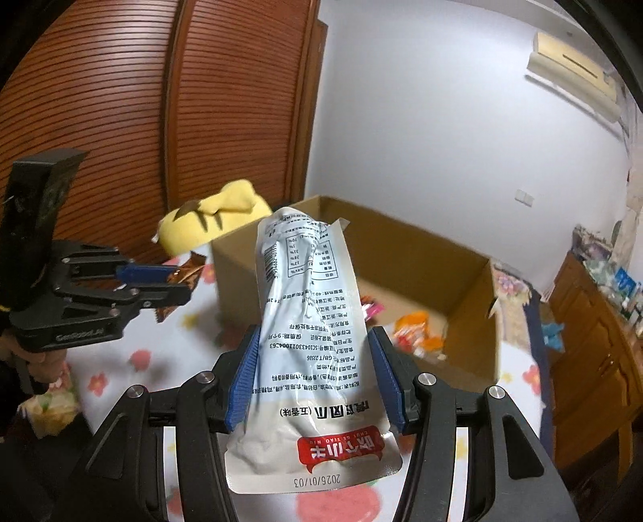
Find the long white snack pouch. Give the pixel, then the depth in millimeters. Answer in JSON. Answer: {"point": [310, 321], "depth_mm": 109}
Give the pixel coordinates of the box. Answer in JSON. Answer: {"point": [474, 325]}
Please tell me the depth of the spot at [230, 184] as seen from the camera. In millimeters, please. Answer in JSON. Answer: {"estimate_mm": 747}
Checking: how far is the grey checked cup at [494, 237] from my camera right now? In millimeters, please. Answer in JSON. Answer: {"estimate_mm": null}
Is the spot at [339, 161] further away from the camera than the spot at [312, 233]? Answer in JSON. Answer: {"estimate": true}
